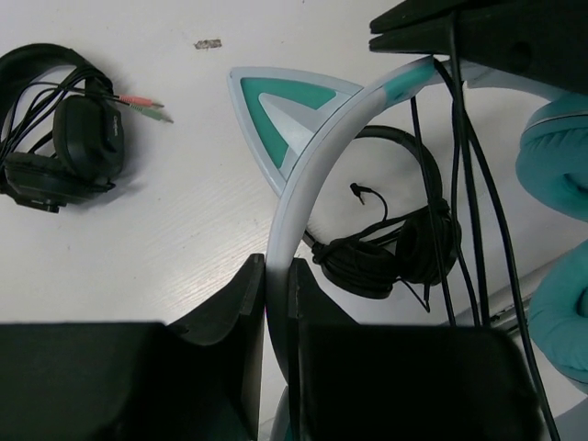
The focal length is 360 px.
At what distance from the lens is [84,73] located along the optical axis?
36.6 centimetres

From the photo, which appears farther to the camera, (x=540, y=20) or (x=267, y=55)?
(x=267, y=55)

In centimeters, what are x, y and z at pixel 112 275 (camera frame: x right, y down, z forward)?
(-20.1, 5.7, 39.7)

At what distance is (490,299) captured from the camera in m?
0.354

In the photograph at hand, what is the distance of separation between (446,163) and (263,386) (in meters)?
0.334

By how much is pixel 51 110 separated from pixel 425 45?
1.268 ft

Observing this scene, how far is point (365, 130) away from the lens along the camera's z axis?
364mm

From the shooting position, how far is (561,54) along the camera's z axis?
78 mm

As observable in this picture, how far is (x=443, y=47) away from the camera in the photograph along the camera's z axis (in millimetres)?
114

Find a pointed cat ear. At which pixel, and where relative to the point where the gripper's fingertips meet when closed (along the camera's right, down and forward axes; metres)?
(280, 110), offset (0.001, -0.059, -0.014)

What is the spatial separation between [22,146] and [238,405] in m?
0.466

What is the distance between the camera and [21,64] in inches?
15.45

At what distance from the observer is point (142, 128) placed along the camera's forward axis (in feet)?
1.319

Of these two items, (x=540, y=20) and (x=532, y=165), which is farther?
(x=532, y=165)

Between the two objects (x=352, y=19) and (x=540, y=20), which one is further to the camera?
(x=352, y=19)

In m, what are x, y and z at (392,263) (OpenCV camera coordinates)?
(0.088, 0.035, 0.321)

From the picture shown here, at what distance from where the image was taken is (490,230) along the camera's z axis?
0.357 meters

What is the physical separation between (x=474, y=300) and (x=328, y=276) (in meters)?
0.147
